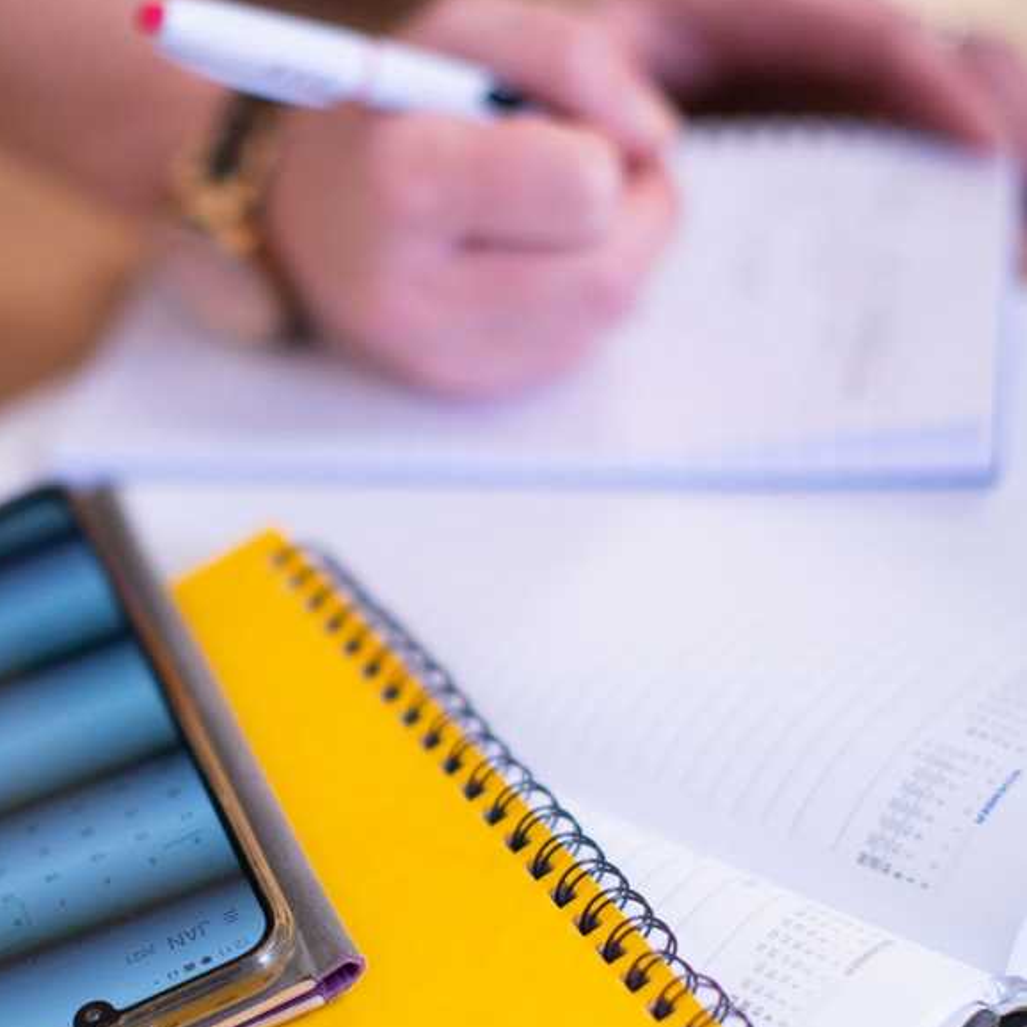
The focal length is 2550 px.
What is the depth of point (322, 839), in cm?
56.9
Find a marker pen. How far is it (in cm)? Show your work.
Position in the image: (317, 59)
Opposite edges: (137, 22), (523, 105)
Size in the image = sqrt((523 - 137)^2 + (105 - 22)^2) = 395 px
Actual size ≈ 10.1 cm
Depth = focal length * actual size / size in the image = 2550 * 10.1 / 395 = 65.2 cm
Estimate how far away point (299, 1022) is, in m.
0.540
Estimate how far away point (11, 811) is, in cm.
57.4
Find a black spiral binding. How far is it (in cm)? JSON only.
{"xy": [557, 843], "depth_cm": 55.4}
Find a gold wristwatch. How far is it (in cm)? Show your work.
Position in the image: (231, 228)
Opposite edges: (231, 96), (235, 340)
Size in the image = sqrt((235 - 231)^2 + (340 - 96)^2) = 244 px
Actual size ≈ 6.9 cm
Depth = focal length * actual size / size in the image = 2550 * 6.9 / 244 = 72.1 cm
